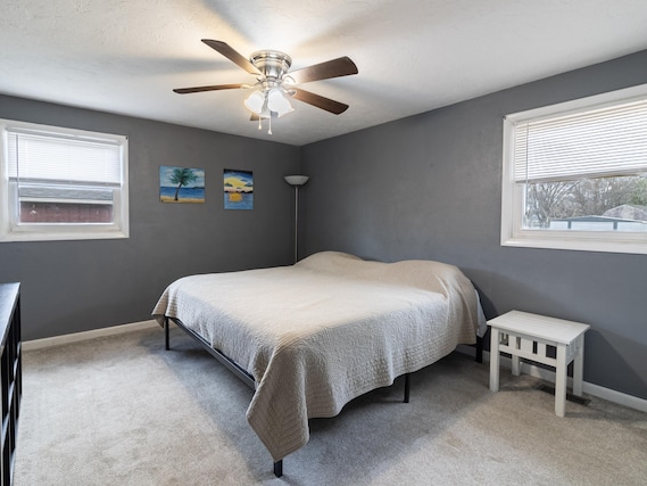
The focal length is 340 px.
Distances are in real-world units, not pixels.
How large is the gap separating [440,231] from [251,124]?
2.43m

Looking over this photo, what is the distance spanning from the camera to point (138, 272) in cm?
370

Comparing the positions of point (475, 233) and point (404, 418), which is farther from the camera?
point (475, 233)

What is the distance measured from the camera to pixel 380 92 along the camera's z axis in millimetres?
2954

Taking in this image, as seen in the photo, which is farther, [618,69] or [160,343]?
[160,343]

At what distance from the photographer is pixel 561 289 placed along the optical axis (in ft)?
8.75

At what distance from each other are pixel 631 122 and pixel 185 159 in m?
4.08

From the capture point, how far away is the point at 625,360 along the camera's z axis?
94.1 inches

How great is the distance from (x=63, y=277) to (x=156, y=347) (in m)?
1.19

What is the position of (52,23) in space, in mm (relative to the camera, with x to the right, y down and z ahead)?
(-1537, -1244, 1843)

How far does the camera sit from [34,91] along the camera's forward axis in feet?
9.29

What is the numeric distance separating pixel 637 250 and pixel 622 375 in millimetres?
861

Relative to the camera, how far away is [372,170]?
13.2 feet

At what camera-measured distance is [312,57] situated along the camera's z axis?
7.49 feet

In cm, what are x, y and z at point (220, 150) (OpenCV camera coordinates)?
(-132, -117, 423)

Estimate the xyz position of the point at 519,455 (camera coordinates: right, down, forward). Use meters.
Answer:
(1.03, 1.13, 1.83)

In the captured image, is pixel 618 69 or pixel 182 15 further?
pixel 618 69

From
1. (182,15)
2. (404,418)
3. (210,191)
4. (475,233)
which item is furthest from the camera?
(210,191)

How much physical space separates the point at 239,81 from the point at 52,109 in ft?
6.46

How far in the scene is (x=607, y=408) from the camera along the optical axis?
2341 mm

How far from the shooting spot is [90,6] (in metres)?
1.70

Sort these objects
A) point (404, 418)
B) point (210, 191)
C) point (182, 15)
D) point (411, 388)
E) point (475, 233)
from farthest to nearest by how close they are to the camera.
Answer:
1. point (210, 191)
2. point (475, 233)
3. point (411, 388)
4. point (404, 418)
5. point (182, 15)

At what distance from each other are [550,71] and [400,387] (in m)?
2.61
